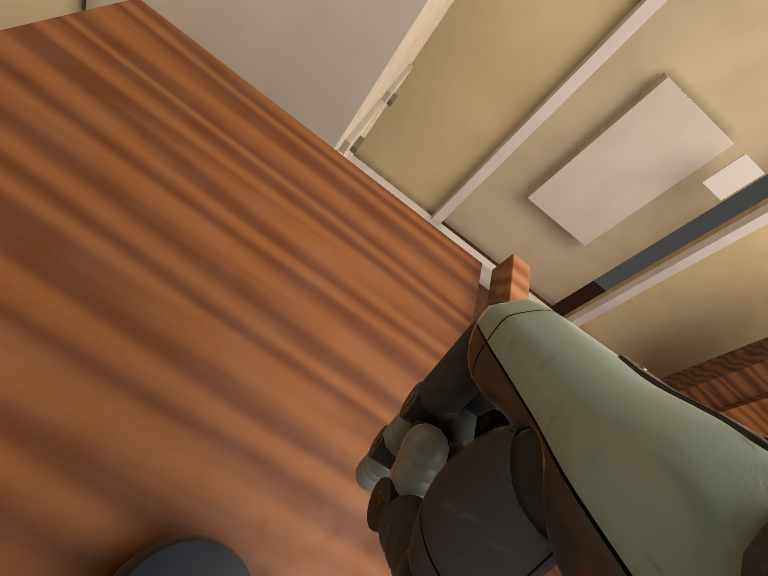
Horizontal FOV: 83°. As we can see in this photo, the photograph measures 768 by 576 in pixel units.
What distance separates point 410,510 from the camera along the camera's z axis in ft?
0.427

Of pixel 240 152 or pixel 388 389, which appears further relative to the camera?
pixel 240 152

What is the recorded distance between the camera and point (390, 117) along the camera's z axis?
194.4 centimetres

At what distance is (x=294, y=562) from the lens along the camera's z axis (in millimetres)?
264

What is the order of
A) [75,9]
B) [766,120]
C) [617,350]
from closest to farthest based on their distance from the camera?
1. [75,9]
2. [766,120]
3. [617,350]

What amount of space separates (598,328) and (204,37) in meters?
2.327

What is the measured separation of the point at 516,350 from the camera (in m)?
0.111

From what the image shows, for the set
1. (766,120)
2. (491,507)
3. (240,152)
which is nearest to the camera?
(491,507)

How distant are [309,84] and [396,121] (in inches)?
49.99

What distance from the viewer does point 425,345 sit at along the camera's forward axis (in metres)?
0.429

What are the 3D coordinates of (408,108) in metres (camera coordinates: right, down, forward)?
(0.108, -0.790, 1.896)

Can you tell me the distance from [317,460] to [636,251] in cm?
234.0

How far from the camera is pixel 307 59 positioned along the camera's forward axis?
0.730 m

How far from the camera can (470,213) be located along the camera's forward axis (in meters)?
2.319

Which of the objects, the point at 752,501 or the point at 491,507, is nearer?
the point at 752,501

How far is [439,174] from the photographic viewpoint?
81.06 inches

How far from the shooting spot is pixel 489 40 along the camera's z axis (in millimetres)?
1646

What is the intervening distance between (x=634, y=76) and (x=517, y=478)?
2.096 m

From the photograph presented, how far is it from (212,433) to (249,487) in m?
0.041

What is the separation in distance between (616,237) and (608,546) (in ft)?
7.950

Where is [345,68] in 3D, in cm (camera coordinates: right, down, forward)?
(-6.5, -36.8, 72.2)

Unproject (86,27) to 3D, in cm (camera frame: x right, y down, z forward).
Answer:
(-27.8, -24.3, 40.3)

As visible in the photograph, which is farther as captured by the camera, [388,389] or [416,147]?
[416,147]
